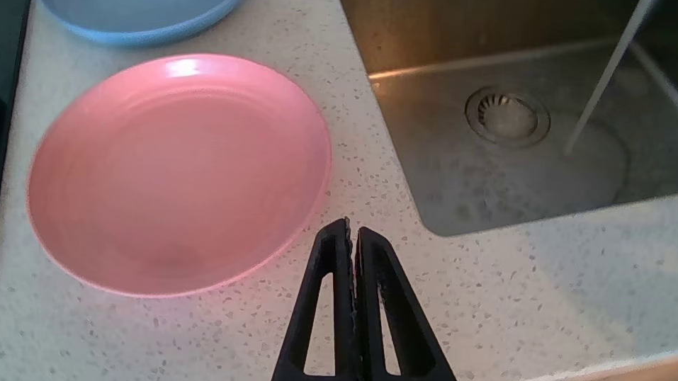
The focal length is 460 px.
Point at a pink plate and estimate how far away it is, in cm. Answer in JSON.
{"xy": [177, 170], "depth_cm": 34.6}
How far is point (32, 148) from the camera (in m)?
0.36
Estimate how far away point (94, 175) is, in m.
0.34
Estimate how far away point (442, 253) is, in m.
0.30
